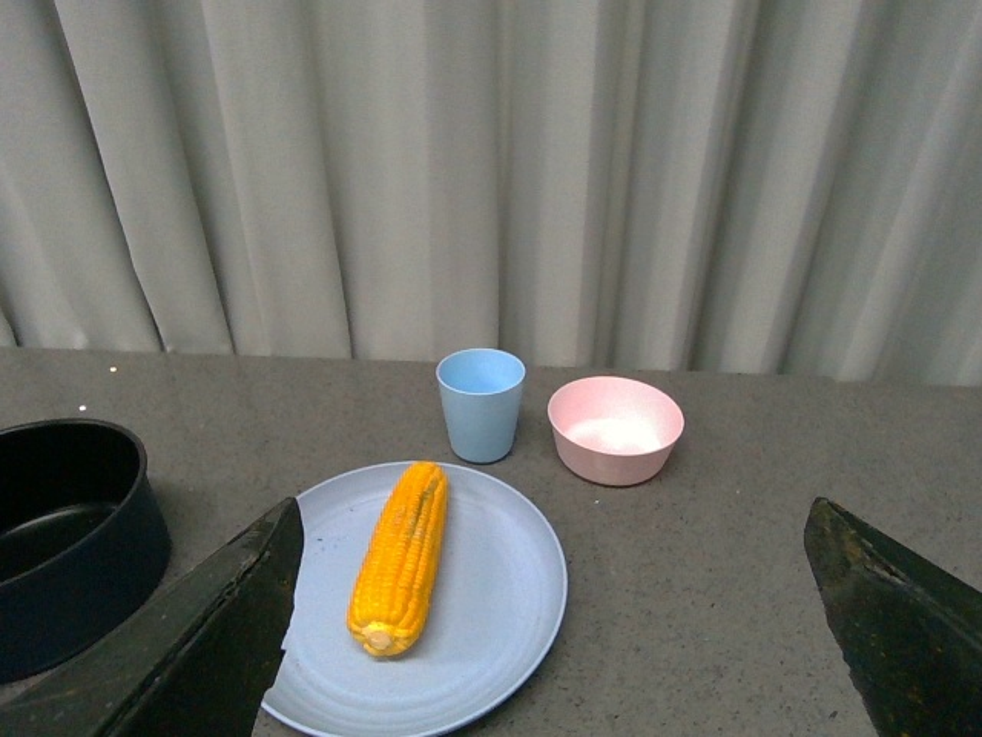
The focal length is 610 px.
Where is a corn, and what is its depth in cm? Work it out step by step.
Pixel: (401, 558)
Edges: (368, 547), (438, 571)
Size in the image = √((438 − 368)² + (571 − 547)²) = 74 px
Real size ≈ 4.9 cm
Distance = focal length × real size ÷ size in the image = 610 × 4.9 ÷ 74 = 40.4 cm
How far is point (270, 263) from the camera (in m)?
0.653
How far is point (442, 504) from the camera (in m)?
0.464
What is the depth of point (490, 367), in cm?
57.4
